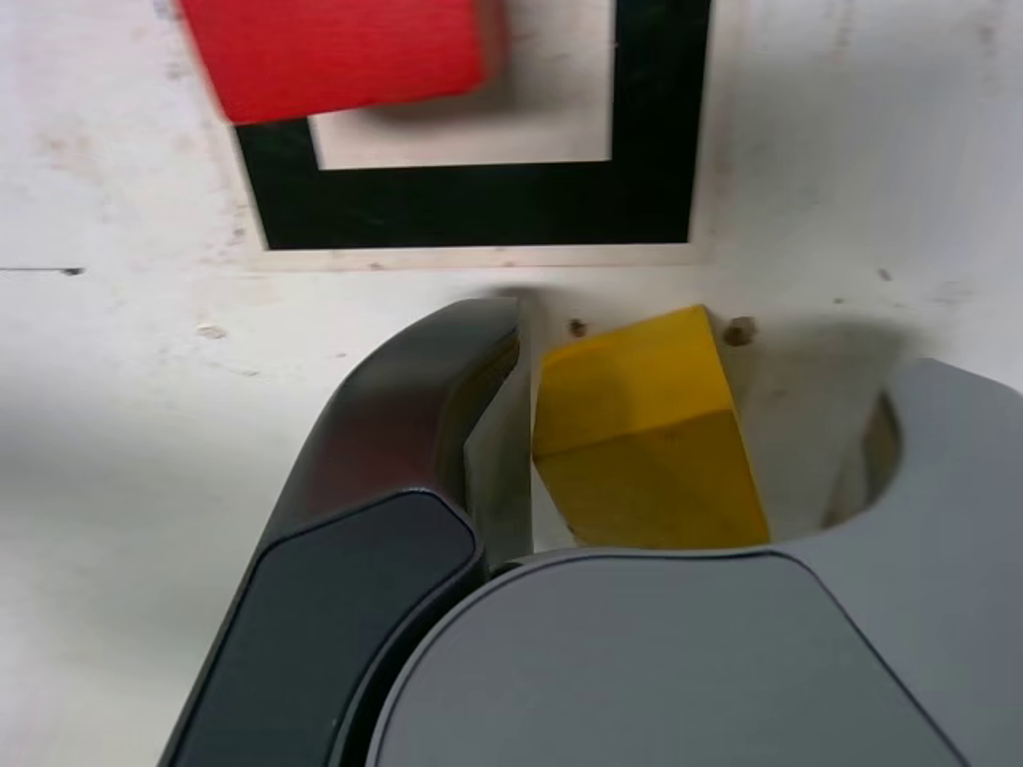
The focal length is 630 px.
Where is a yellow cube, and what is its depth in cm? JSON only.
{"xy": [598, 456], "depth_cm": 11.6}
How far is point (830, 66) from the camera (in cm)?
11.3
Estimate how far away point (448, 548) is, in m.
0.068
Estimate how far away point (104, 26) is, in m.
0.124
